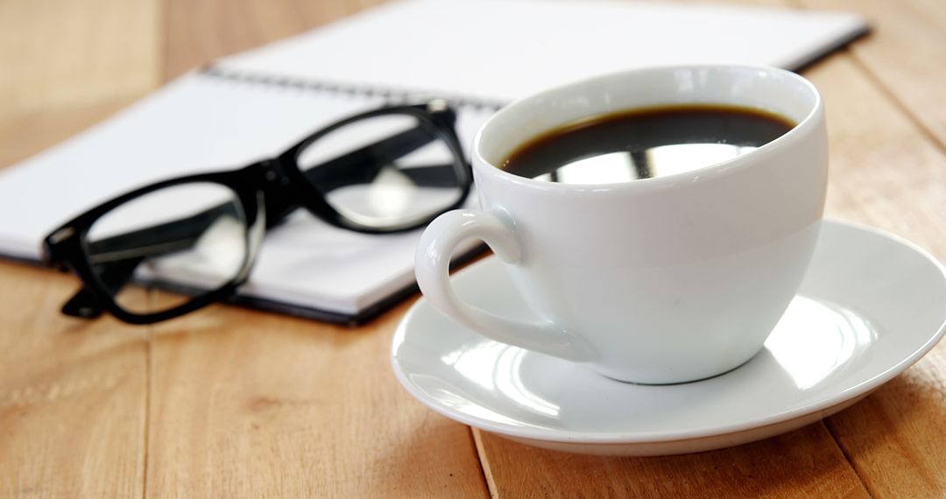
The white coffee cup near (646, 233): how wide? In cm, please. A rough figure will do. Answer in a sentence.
The white coffee cup near (646, 233) has a width of 10 cm.
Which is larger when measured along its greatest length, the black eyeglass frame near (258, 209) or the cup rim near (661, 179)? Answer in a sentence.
By real-world size, the winner out of the black eyeglass frame near (258, 209) and the cup rim near (661, 179) is the black eyeglass frame.
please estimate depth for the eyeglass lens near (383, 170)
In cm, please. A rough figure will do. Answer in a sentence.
The camera depth at the eyeglass lens near (383, 170) is 54 cm.
